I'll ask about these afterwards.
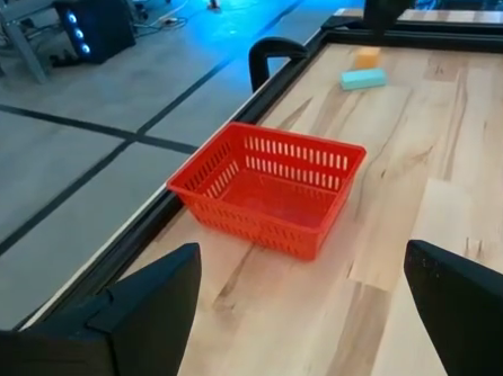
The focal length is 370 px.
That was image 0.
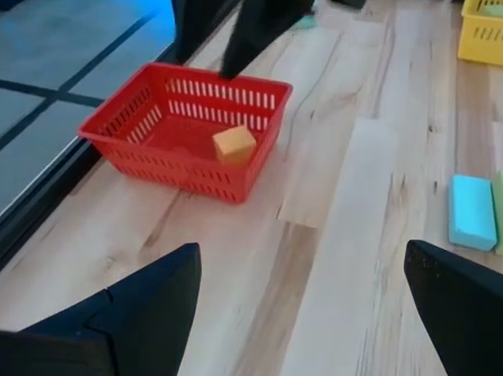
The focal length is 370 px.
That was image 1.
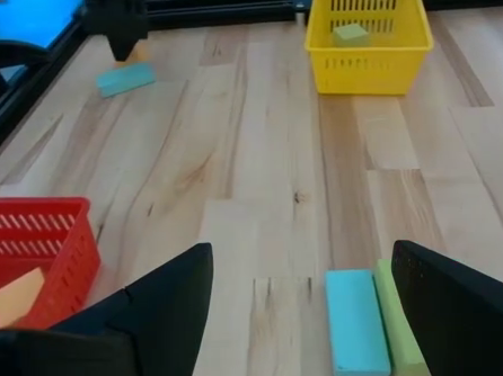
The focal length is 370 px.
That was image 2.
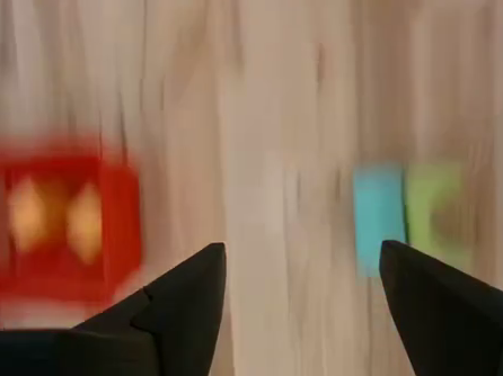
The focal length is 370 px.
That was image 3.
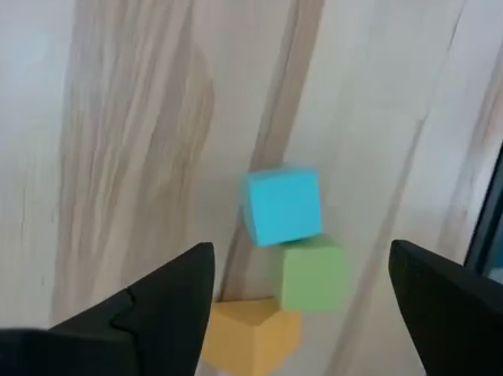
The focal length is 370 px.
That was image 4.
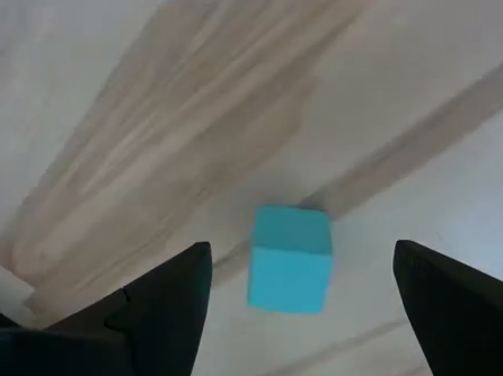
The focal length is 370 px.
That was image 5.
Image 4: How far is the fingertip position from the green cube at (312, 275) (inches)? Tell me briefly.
2.2 in, roughly.
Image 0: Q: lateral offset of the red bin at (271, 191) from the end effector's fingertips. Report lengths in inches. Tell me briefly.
0.3 in to the left to line up with the red bin at (271, 191).
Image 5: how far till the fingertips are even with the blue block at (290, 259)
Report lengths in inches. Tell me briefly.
About 0.9 in along the axis.
